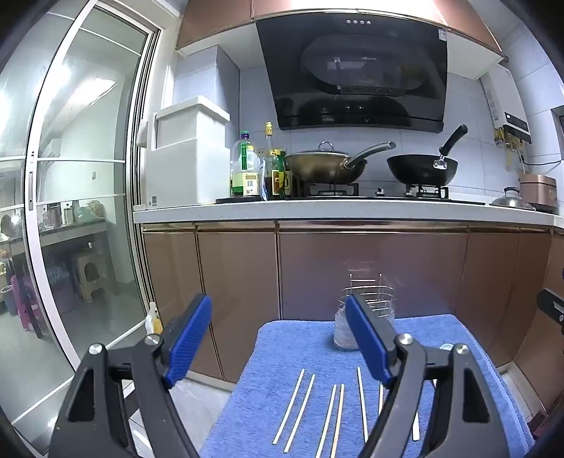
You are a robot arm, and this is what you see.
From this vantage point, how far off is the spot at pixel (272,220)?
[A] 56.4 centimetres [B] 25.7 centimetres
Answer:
[A]
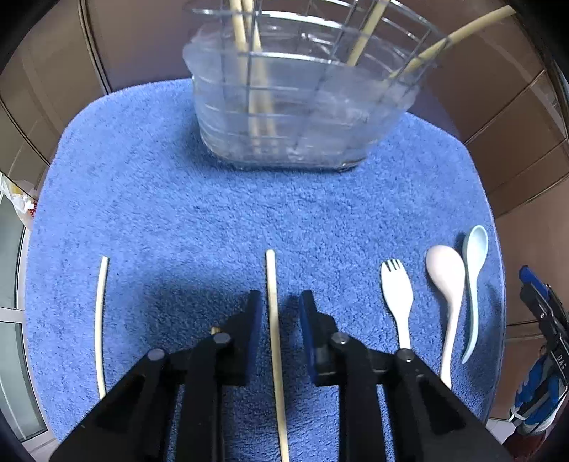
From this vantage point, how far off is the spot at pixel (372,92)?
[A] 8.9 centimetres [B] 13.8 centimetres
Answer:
[A]
